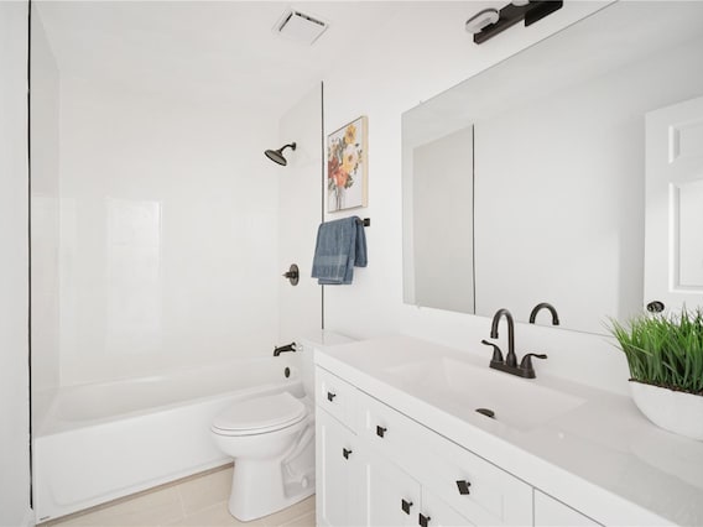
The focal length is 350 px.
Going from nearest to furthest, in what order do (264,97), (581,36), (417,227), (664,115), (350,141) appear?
1. (664,115)
2. (581,36)
3. (417,227)
4. (350,141)
5. (264,97)

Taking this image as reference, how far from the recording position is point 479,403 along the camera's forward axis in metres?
1.12

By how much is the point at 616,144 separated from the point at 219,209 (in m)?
2.64

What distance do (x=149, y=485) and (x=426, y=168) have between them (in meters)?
2.19

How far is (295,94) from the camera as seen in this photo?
105 inches

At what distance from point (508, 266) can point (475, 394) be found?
460mm

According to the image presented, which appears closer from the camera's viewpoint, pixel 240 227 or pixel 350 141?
pixel 350 141

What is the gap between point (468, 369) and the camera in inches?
48.3

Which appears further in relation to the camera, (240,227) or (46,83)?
(240,227)

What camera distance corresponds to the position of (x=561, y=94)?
43.6 inches

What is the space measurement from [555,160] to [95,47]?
251 centimetres

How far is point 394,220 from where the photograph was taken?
176 cm

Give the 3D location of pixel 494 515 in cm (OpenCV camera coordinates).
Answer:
(30, 53, 73)

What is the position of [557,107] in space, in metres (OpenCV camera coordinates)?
(0.66, -0.50, 1.12)

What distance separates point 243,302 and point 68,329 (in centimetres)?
117

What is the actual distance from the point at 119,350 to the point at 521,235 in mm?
2693

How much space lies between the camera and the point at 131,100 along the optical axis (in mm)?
2539

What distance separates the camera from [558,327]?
1104mm

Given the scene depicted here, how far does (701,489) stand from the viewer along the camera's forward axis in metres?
0.54

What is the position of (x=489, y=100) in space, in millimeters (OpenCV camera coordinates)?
(521, -615, 1319)

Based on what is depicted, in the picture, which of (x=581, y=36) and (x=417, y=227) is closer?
(x=581, y=36)

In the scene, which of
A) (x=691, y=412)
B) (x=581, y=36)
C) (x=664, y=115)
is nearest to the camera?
(x=691, y=412)

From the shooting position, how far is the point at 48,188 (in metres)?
2.01
